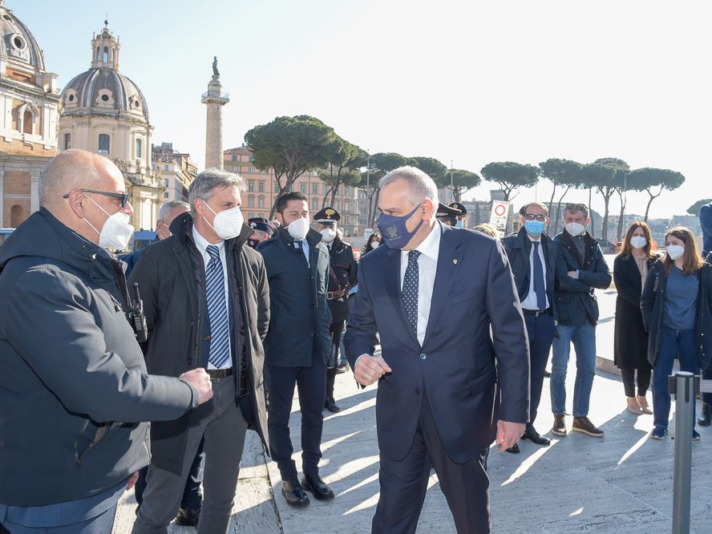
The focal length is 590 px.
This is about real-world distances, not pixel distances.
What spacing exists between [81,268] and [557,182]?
7563cm

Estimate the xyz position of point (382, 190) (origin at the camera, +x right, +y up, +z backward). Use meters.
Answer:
(0.12, 0.33, -2.58)

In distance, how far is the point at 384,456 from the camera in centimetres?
255

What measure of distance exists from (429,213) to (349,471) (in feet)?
7.68

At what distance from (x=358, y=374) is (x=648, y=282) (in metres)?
3.55

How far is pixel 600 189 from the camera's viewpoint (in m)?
72.4

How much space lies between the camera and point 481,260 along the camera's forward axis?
2.46 meters

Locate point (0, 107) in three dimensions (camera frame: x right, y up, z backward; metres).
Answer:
(-31.34, 14.04, -53.17)

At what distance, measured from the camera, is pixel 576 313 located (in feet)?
16.1

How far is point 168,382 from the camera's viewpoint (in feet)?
6.14

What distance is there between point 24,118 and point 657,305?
62.7 meters

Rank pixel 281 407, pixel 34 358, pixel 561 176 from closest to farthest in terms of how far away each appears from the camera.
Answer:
pixel 34 358 → pixel 281 407 → pixel 561 176

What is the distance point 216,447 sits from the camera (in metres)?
2.77

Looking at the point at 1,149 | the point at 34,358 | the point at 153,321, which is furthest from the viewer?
the point at 1,149

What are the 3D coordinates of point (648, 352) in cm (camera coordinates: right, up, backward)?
(256, -75, -513)

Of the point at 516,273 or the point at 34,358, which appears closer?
the point at 34,358

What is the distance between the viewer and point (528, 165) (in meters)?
71.0

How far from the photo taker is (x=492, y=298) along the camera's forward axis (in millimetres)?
2447

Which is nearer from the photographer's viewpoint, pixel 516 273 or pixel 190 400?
pixel 190 400

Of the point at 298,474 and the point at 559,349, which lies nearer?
the point at 298,474

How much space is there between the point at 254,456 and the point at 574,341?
282 cm

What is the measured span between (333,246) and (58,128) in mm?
71293

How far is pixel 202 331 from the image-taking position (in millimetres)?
2734
